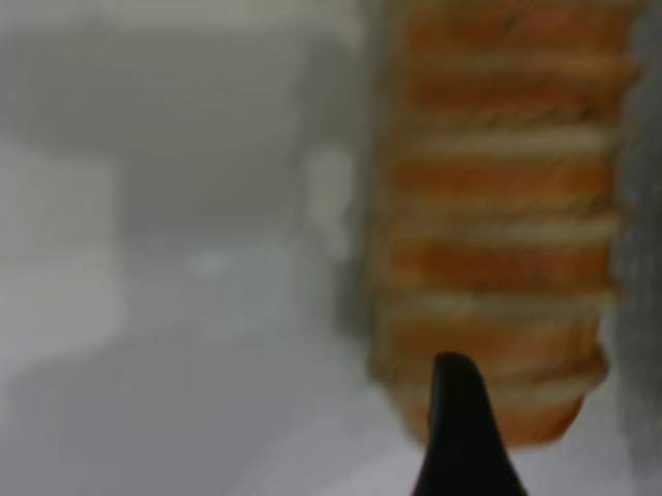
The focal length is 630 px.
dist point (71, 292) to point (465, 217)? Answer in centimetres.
10.0 centimetres
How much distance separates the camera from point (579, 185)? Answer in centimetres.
13.9 centimetres
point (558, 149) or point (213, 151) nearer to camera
point (558, 149)
